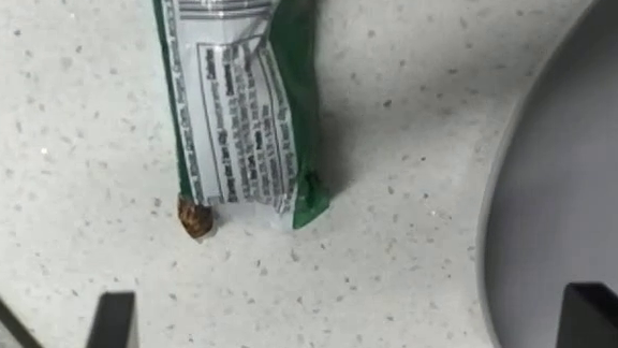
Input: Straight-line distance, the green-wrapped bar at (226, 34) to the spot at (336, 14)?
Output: It's about 4.3 cm.
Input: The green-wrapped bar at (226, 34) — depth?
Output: Approximately 20.4 cm.
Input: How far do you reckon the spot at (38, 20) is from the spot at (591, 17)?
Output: Somewhere around 15.5 cm.
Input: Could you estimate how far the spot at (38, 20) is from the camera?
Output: Close to 22.7 cm.
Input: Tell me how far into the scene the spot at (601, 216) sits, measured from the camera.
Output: Depth: 27.4 cm.
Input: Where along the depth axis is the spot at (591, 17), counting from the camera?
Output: It's roughly 22.7 cm from the lens.
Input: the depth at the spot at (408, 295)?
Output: Maybe 29.1 cm.
